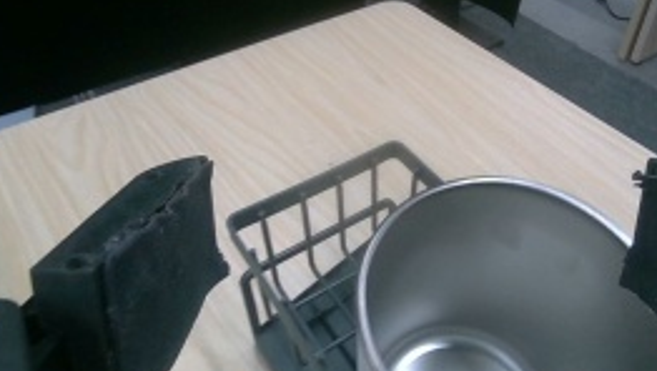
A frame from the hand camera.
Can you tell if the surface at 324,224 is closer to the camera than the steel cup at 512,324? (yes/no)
no

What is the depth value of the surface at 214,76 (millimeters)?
Roughly 489 millimeters from the viewpoint.

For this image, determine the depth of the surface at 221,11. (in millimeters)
About 1004 millimeters.

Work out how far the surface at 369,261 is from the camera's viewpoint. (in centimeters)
The surface at 369,261 sits about 15.3 centimeters away.

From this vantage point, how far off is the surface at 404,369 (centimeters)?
That's 22.5 centimeters.

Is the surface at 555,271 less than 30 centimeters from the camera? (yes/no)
yes

